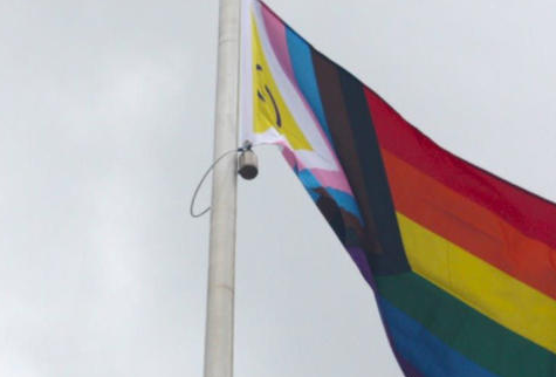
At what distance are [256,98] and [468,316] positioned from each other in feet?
11.1

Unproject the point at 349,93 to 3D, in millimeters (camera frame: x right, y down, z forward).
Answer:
(787, -1052, 13818)

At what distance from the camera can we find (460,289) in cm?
1363

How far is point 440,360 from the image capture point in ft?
43.5

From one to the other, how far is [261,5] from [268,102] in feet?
5.10

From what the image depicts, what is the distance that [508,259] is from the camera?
550 inches

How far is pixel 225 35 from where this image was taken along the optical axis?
42.3 feet

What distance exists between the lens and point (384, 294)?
12970mm

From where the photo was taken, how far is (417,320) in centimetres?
1314

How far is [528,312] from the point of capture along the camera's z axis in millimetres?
13695

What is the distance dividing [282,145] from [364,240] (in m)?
1.45

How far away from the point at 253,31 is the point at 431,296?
344cm

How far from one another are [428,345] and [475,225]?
5.31ft

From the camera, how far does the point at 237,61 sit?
1258 centimetres

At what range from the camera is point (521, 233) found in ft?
46.2

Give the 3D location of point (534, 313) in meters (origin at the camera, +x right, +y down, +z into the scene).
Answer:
(2.82, 1.37, 13.69)

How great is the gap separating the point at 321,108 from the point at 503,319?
3047 mm

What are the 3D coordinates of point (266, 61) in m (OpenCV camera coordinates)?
(-0.13, -1.36, 13.50)
